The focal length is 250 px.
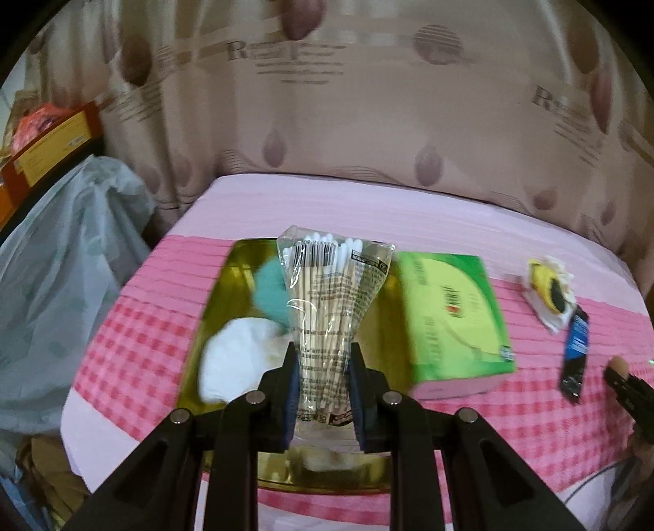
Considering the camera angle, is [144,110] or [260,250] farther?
[144,110]

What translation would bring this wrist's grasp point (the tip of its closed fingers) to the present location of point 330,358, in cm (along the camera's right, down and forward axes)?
(0.4, 0.2, -1.7)

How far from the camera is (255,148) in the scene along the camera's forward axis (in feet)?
1.428

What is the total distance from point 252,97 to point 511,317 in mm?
537

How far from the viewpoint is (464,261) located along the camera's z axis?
22.1 cm

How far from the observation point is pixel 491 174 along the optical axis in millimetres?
355

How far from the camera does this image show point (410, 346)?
0.173 meters

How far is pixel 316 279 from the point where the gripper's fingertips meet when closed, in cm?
3.5

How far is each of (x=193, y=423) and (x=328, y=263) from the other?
4.01 inches

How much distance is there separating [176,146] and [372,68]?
37.4 centimetres

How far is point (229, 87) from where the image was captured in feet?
1.132

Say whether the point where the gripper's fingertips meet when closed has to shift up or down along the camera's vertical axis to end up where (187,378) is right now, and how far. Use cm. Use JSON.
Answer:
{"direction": "down", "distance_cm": 4.5}

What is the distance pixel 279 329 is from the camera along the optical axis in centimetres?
22.2

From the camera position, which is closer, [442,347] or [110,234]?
[442,347]

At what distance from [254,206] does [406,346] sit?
1.100ft

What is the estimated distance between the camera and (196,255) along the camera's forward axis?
1.072 feet

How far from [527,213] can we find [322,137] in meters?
0.446

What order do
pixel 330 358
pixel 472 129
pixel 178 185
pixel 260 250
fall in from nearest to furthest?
pixel 330 358
pixel 260 250
pixel 472 129
pixel 178 185

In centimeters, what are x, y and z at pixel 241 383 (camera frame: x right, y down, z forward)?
(-6.3, 8.0, 17.5)

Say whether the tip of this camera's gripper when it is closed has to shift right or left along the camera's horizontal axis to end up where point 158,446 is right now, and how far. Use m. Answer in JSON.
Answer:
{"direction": "left", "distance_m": 0.049}

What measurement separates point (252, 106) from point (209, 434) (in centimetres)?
48.9

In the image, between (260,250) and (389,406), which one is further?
(260,250)

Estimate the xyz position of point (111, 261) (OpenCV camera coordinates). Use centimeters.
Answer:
(-58.9, -5.1, 50.9)

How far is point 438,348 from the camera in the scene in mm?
164

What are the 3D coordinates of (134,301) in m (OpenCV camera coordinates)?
(-0.259, 0.030, 0.271)

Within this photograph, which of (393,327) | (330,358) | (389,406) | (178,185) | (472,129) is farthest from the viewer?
(178,185)

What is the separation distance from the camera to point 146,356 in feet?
0.728
